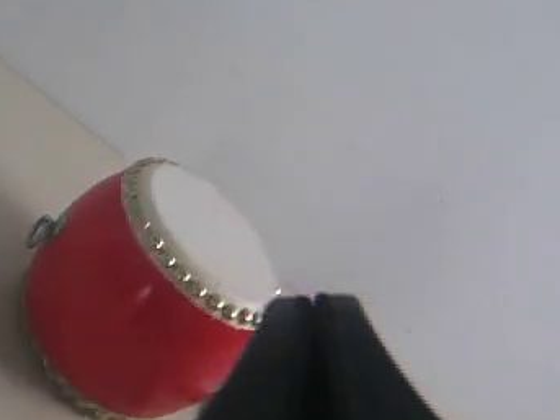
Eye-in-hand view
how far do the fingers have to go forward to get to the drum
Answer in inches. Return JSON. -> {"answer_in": 10.2}
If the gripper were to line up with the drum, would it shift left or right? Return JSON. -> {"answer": "left"}
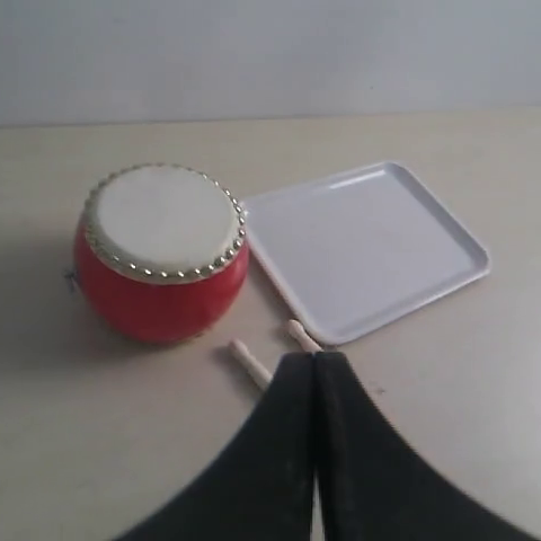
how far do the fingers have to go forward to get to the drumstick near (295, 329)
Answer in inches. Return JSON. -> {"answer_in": 13.7}
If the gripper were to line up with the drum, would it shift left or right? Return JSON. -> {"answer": "left"}
